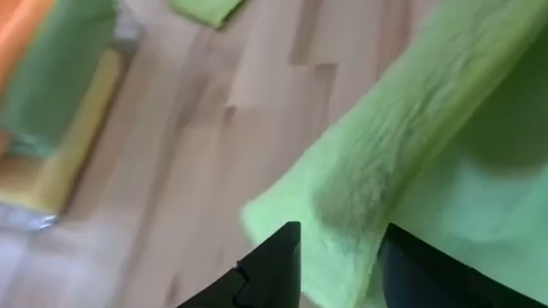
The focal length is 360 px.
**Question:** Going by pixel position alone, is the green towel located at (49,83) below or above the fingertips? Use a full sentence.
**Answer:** In the camera image, the green towel located at (49,83) is above the fingertips.

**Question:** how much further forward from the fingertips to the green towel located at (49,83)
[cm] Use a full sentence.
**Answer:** Projected onto the approach axis, the distance from the fingertips to the green towel located at (49,83) comes to 18.6 cm.

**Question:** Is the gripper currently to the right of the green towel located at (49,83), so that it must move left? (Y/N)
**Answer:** Y

